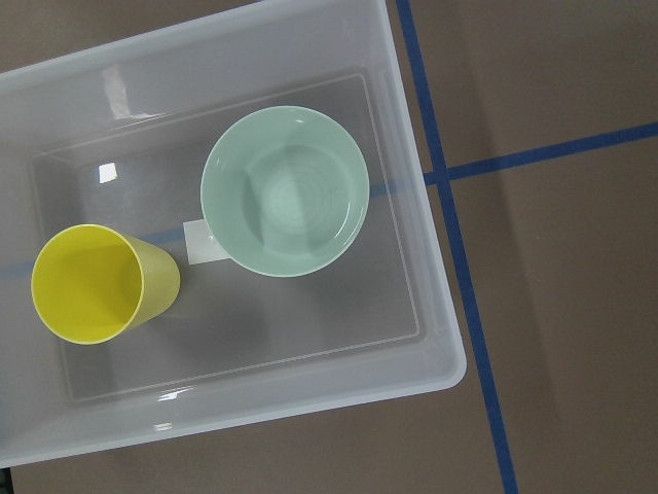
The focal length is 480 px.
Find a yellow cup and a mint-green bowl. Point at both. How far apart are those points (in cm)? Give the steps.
Yellow cup: pixel (101, 282), depth ≈ 36.1 cm
Mint-green bowl: pixel (286, 187), depth ≈ 37.8 cm
Difference across the image ≈ 15.7 cm
Depth difference = 37.8 - 36.1 = 1.7 cm
Straight-line distance = √(difference across the image² + depth difference²) = √(15.7² + 1.7²) = 15.8 cm
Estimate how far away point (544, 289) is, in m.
0.355
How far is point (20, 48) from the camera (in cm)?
41.4
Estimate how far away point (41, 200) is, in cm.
40.3
